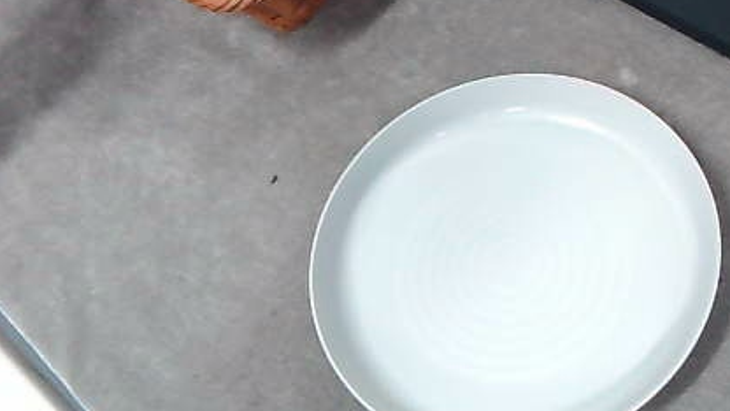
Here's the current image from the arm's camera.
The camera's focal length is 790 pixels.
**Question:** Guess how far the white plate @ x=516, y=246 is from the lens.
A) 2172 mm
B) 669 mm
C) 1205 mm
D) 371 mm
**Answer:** D

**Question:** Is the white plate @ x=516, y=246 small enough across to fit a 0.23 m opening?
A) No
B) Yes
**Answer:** B

